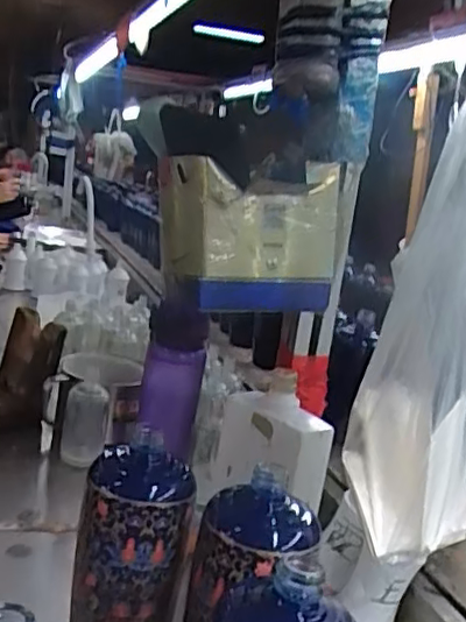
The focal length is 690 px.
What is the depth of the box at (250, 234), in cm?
66.6
